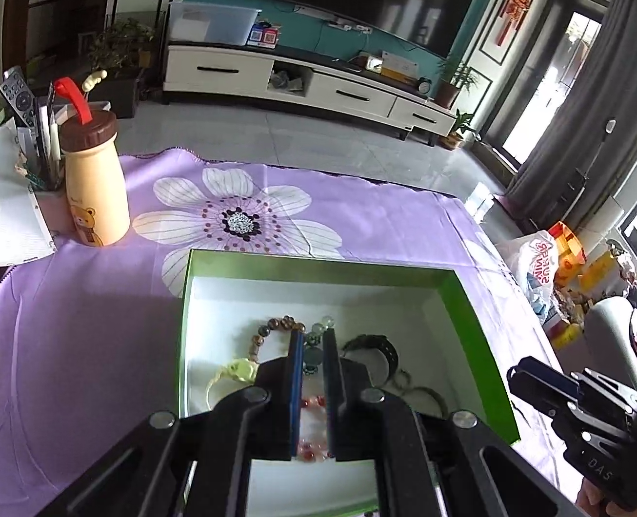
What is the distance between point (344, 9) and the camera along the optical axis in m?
1.40

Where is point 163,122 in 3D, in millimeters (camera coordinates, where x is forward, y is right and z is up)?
(1295, -804, 715)

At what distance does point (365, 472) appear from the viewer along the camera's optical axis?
0.686ft

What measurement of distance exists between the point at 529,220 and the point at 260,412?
2.44 m

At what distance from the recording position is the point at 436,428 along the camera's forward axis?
0.229ft

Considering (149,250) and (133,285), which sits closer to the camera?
(133,285)

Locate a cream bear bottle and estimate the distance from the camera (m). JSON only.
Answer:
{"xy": [94, 185], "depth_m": 0.223}

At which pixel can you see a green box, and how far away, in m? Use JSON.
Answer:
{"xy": [476, 341], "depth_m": 0.269}

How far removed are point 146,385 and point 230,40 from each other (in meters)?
1.69

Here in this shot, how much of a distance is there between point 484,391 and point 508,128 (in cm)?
307.1

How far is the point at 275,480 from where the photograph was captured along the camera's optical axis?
187mm

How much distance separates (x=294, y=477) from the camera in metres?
0.19

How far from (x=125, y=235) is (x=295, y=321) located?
21.7 cm

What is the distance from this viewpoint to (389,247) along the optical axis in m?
0.42

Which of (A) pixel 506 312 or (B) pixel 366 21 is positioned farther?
(B) pixel 366 21

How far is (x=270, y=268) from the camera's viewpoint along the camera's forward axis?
0.26 meters

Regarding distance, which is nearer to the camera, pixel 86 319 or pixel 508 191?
pixel 86 319

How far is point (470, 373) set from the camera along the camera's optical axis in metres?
0.27

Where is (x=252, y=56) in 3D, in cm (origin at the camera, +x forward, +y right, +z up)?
(133.6, -34.9, 110.1)
